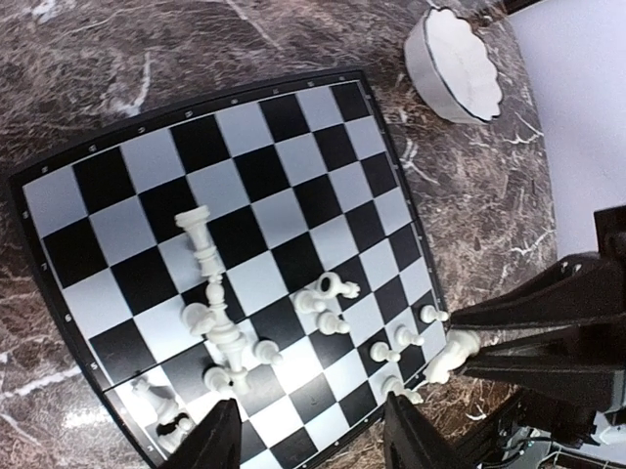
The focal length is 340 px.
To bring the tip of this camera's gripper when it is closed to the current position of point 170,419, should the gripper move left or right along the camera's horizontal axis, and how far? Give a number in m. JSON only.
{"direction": "left", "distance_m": 0.079}

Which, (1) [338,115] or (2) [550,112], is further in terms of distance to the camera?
(2) [550,112]

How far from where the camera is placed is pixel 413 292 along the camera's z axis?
0.898ft

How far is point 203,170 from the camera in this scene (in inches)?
7.69

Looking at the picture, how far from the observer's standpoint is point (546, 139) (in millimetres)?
508

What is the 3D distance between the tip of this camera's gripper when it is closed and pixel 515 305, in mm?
90

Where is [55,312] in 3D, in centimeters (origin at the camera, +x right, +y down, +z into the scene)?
(-14.0, 4.3, 15.0)

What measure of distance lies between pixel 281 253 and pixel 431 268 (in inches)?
5.82

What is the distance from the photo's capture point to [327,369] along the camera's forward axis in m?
0.230

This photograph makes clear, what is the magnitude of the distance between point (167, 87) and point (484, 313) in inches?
8.98

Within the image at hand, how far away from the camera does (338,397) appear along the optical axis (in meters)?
0.234

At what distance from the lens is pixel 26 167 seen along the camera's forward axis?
14.3 centimetres

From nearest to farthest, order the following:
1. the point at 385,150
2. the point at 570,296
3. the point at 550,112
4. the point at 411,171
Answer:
1. the point at 570,296
2. the point at 385,150
3. the point at 411,171
4. the point at 550,112

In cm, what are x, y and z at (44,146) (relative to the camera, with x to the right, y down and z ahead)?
(-16.3, -5.6, 16.1)

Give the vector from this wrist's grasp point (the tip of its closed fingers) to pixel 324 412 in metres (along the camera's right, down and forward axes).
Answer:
(0.012, 0.078, 0.135)

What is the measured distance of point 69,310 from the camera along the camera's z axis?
0.506 feet

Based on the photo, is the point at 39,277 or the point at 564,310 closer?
the point at 564,310

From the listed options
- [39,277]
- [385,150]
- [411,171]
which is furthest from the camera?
[411,171]

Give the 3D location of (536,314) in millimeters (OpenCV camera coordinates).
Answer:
(91, 31, 108)

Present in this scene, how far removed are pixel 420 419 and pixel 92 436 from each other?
0.211 m

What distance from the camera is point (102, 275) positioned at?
165 millimetres

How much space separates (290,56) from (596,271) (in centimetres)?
25.2

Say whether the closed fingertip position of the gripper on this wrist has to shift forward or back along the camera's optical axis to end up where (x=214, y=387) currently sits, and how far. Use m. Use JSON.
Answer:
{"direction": "forward", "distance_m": 0.089}

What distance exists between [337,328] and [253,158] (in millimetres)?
126

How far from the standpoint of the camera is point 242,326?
0.664ft

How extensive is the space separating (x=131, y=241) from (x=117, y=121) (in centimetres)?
8.0
